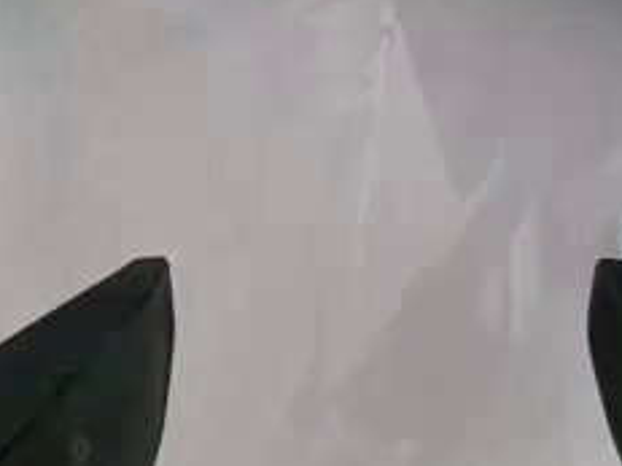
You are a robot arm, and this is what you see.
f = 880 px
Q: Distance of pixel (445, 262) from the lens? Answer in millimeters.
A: 315
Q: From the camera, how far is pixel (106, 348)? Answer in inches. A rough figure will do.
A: 3
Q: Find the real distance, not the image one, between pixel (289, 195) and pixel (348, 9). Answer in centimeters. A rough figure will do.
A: 11
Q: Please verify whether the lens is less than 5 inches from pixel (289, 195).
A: No
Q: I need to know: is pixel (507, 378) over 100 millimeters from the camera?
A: Yes
